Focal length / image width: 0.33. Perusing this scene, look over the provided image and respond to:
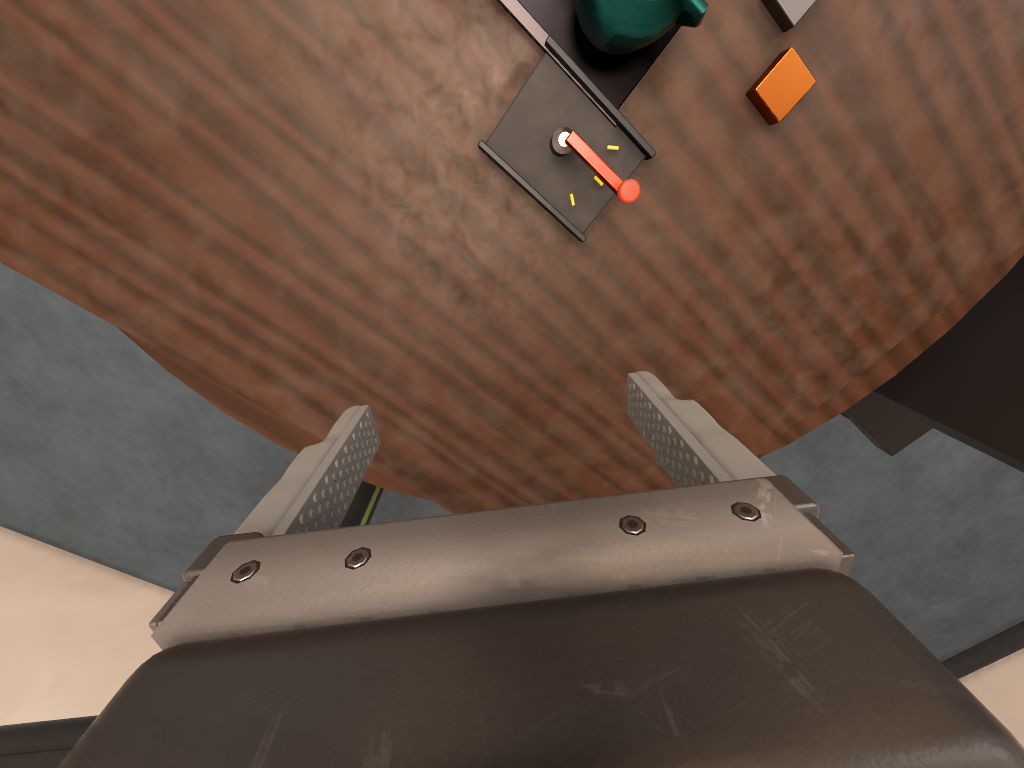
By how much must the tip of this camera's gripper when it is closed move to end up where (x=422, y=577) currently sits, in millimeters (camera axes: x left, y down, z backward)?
(10, 22, 101)

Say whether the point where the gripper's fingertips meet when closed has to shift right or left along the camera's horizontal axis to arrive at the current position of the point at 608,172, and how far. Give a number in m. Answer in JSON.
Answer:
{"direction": "right", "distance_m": 0.110}

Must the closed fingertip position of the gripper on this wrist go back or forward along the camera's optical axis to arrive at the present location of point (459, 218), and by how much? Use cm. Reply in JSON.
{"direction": "forward", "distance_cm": 31.7}

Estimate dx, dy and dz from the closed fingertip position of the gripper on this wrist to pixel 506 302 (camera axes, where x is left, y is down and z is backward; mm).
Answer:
(3, -126, -365)

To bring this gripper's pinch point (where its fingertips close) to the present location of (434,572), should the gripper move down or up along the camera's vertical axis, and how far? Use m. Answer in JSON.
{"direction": "down", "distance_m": 0.021}

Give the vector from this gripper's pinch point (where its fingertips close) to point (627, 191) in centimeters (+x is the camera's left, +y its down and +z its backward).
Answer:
(-12.8, -21.7, -23.4)

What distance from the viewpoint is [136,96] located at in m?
0.416

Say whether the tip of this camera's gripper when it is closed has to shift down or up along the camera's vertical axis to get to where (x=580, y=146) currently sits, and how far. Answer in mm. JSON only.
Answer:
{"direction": "up", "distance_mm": 262}

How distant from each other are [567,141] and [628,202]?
0.090m

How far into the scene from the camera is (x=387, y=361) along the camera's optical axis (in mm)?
559

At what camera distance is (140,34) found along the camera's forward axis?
394 millimetres

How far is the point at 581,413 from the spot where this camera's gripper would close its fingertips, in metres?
0.462

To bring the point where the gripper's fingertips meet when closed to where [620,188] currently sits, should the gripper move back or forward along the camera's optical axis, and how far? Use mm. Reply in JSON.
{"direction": "forward", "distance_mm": 234}

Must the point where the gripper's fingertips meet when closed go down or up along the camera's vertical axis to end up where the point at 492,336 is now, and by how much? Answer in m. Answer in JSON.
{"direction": "up", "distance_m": 0.081}

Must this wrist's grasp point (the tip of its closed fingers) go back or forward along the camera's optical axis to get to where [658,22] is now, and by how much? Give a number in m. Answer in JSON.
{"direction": "forward", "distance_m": 0.180}

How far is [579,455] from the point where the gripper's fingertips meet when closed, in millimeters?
508

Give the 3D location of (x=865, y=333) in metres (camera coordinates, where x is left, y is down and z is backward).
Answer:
(-0.540, -0.077, -0.568)

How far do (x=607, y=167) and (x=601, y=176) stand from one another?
0.010 metres

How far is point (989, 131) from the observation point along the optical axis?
0.461 meters
